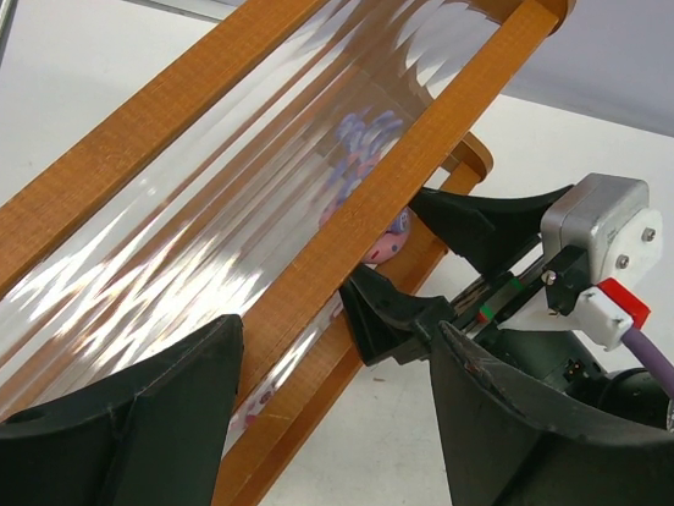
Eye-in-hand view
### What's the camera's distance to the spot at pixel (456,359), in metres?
approximately 0.108 metres

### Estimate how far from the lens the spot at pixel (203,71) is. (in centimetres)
approximately 19.1 centimetres

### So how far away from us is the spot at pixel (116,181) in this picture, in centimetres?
approximately 17.4 centimetres

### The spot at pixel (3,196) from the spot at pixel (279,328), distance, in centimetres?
approximately 39.4 centimetres

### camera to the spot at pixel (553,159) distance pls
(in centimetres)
approximately 59.0 centimetres

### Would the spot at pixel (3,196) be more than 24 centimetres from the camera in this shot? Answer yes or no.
yes

